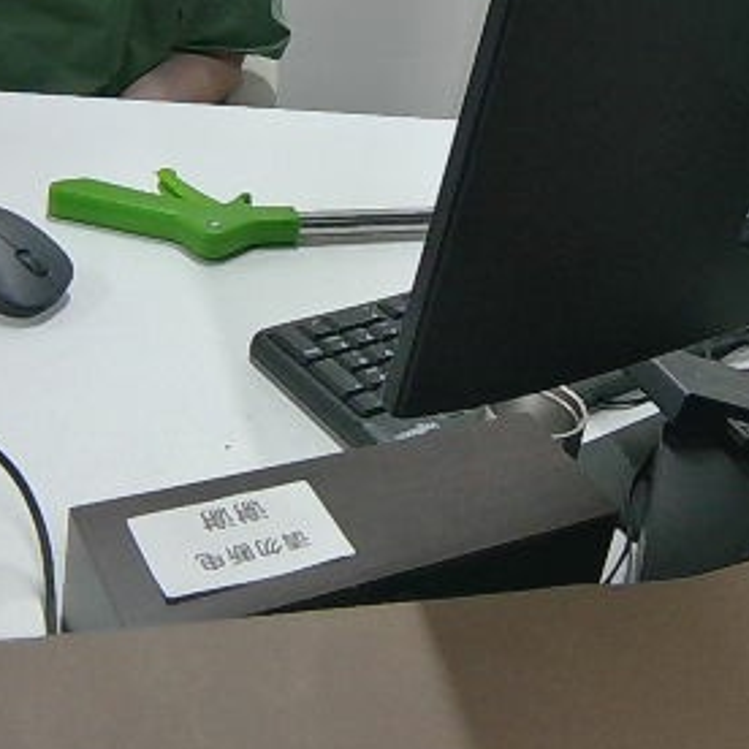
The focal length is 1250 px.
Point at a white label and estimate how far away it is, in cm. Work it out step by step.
Position in the image: (240, 538)
Edge pixels: (147, 559), (333, 519)
Size in the image = sqrt((333 - 147)^2 + (559 - 519)^2) = 190 px
True size: about 7.7 cm
Depth = focal length * true size / size in the image = 1250 * 7.7 / 190 = 50.7 cm
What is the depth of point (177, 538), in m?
0.500
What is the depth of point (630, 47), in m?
0.457
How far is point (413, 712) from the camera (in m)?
0.400
